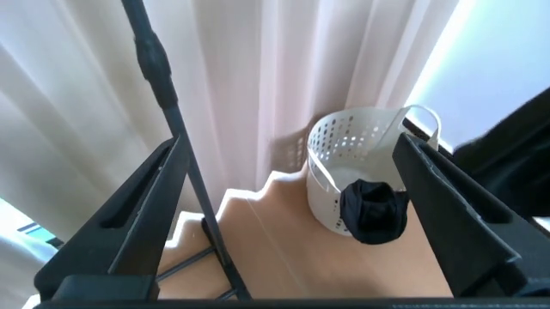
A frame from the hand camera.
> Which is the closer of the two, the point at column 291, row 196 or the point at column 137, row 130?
the point at column 137, row 130
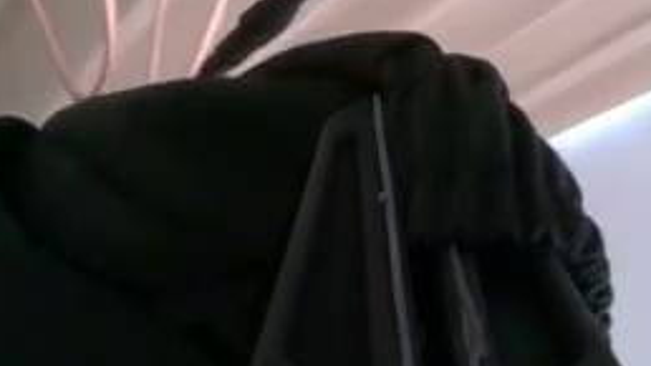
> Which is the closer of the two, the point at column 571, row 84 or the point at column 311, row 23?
the point at column 311, row 23
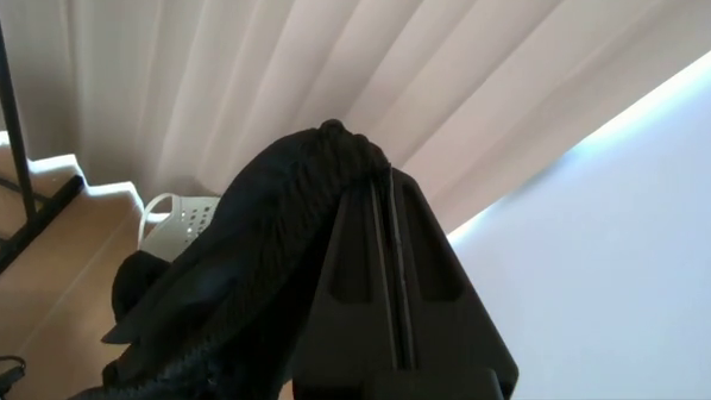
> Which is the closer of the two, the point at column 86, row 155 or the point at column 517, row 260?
the point at column 517, row 260
